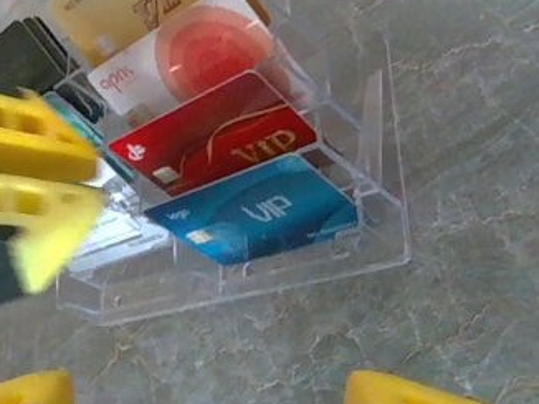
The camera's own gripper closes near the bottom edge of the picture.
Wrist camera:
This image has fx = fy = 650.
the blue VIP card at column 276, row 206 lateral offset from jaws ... 3 cm to the right
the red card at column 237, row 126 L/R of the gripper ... right
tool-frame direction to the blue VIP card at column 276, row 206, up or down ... down
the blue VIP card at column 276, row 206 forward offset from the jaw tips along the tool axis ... 15 cm
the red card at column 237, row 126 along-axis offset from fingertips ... 16 cm
